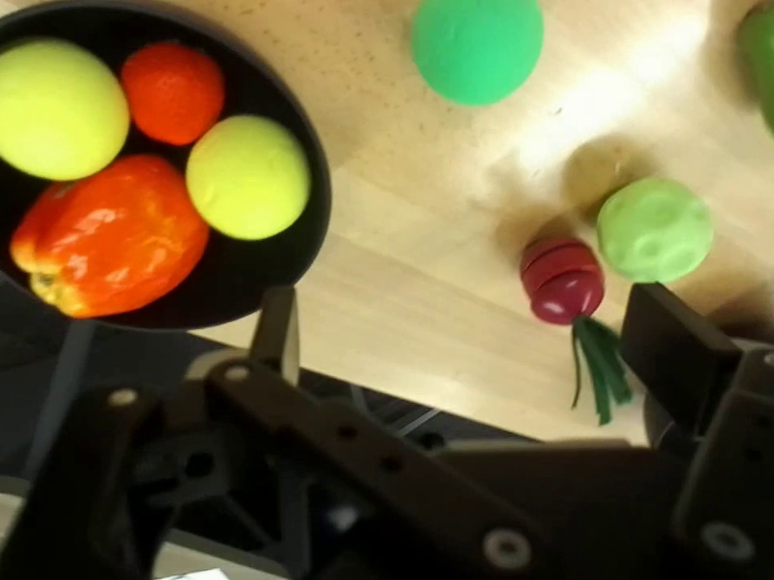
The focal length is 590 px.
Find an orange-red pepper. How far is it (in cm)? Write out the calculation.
Pixel: (118, 238)
Edges: (29, 279), (190, 200)
Span in pixels = sqrt((190 - 29)^2 + (279 - 200)^2) = 179 px
Actual span ≈ 8.6 cm
Distance = focal length * actual span / span in pixels = 590 * 8.6 / 179 = 28.3 cm
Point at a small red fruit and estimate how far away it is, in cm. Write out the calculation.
Pixel: (173, 93)
Edges: (129, 106), (223, 78)
Span in pixels = sqrt((223 - 129)^2 + (106 - 78)^2) = 98 px
Actual span ≈ 4.4 cm
Distance = focal length * actual span / span in pixels = 590 * 4.4 / 98 = 26.5 cm
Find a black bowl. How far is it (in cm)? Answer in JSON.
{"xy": [238, 278], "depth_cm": 34.1}
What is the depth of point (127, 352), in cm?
145.9
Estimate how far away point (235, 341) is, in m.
0.428
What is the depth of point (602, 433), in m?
0.570
